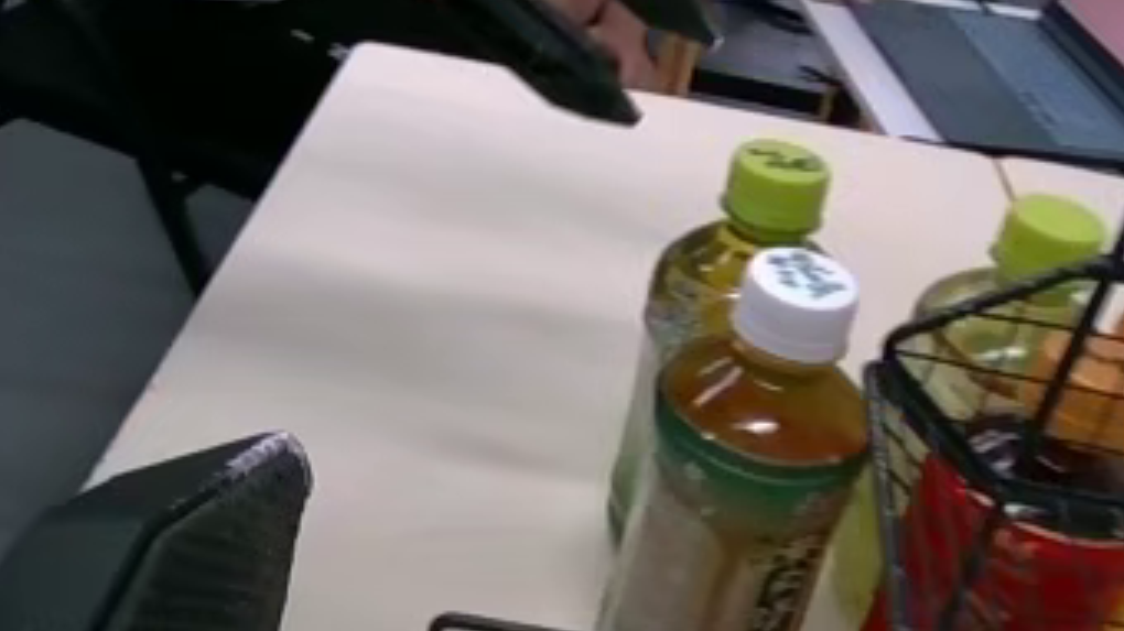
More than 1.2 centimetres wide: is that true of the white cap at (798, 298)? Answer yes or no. Yes
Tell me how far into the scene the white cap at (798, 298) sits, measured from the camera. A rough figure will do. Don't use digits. Thirty-one centimetres
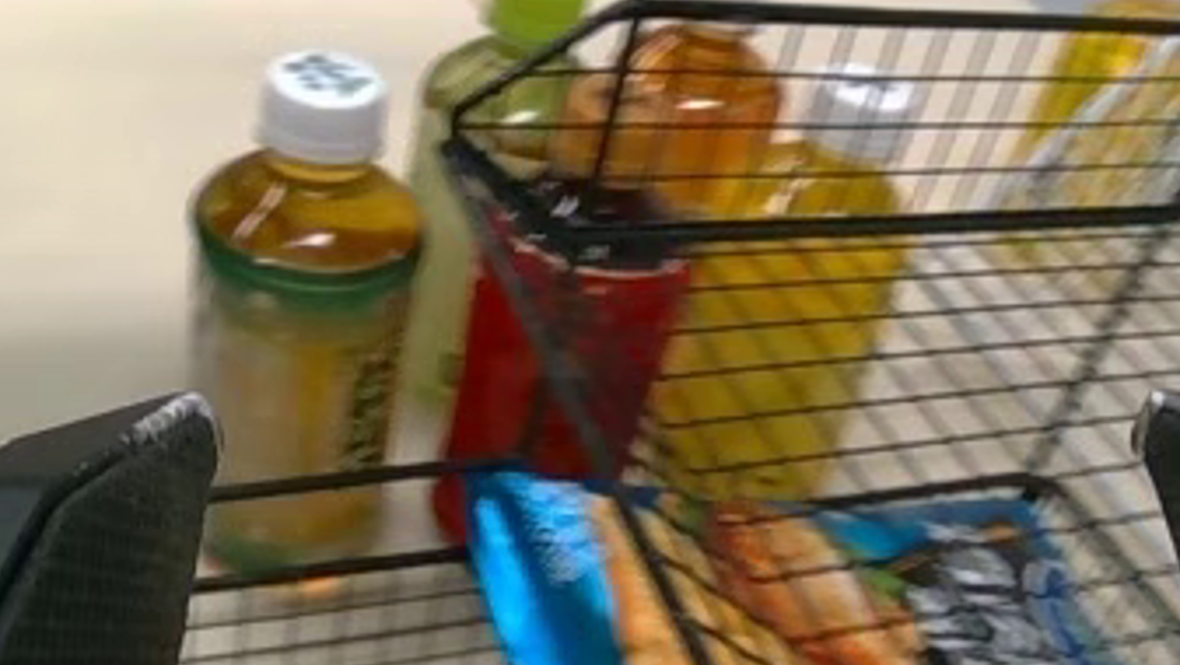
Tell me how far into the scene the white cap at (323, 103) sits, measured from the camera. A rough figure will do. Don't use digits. Thirty-two centimetres
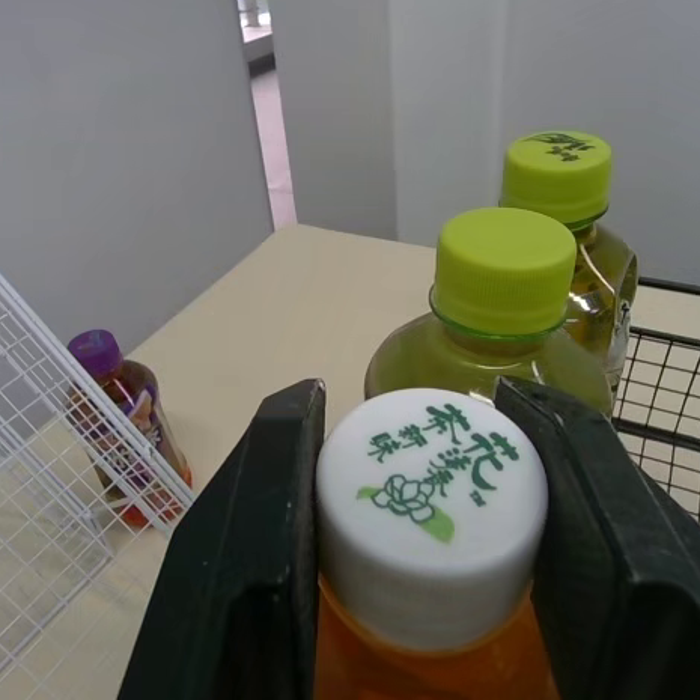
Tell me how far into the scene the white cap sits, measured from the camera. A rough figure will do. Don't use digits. Seven centimetres
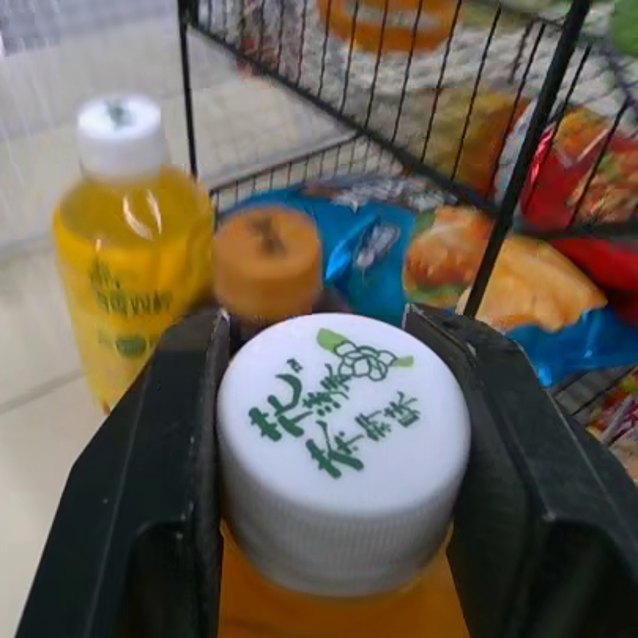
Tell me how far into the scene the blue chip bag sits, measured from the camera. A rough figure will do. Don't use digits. Twenty-six centimetres
